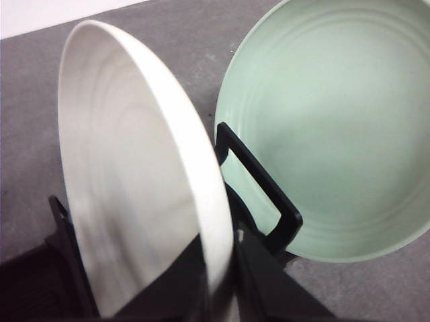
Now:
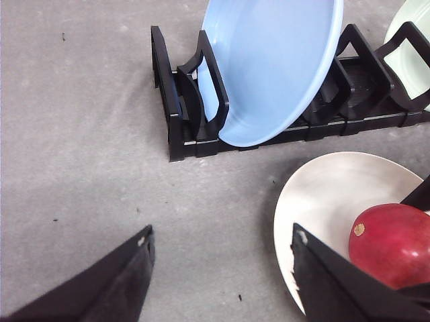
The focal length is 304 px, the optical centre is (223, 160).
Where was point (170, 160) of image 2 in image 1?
out of view
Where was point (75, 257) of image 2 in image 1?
out of view
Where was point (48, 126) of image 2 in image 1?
out of view
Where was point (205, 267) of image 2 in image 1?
out of view
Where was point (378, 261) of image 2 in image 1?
out of view
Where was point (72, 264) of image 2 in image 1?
out of view
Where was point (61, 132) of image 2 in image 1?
out of view
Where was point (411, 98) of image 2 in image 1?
[267, 232]
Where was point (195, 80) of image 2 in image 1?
out of view
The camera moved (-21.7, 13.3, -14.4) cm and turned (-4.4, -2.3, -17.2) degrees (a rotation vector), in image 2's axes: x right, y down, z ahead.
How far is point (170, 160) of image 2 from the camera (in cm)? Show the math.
In image 1: out of view, so can't triangulate
Depth: about 33.1 cm
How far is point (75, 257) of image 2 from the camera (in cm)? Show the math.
In image 1: out of view, so can't triangulate
Depth: about 27.0 cm
